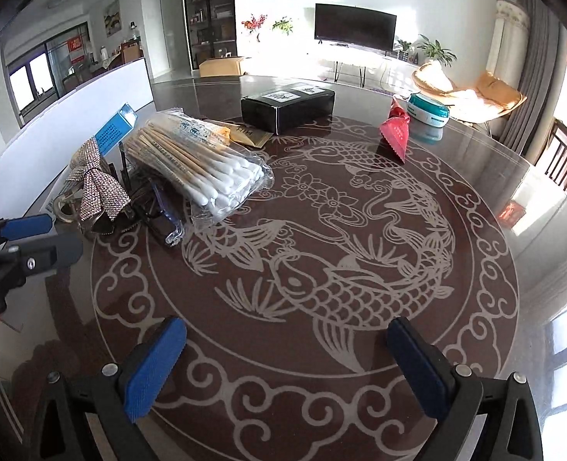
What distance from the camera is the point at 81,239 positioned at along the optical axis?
0.494 feet

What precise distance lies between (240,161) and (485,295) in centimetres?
19.3

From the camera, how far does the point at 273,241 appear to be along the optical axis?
147mm

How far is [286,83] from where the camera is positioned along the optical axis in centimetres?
39.0

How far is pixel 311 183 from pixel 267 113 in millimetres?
101

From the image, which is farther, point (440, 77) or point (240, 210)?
point (440, 77)

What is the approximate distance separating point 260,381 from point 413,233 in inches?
5.36

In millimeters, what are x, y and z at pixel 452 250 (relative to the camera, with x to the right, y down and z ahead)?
(122, 12, 141)

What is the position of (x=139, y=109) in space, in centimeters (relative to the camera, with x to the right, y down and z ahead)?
(-28.0, -24.4, 36.1)

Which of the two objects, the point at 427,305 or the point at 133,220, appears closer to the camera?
the point at 427,305

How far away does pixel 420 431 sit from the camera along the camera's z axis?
0.229 feet

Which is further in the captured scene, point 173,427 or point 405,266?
point 405,266

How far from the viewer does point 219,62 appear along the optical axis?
223.8cm

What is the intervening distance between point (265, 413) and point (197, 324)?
5.7 centimetres

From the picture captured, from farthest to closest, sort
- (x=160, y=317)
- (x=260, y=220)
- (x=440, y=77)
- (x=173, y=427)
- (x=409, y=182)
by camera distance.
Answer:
(x=440, y=77)
(x=409, y=182)
(x=260, y=220)
(x=160, y=317)
(x=173, y=427)

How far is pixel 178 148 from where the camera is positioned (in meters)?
0.157

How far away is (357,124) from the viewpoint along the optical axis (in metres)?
0.265

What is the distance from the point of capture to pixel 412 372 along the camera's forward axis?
0.074 m

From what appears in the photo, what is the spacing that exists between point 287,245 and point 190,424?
114 mm

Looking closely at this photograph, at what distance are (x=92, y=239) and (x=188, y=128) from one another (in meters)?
0.120

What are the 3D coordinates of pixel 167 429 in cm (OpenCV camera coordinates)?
(-5.7, 9.3, 7.4)

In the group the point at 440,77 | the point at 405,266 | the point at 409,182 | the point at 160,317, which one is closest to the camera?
the point at 160,317

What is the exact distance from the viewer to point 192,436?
7.3 cm
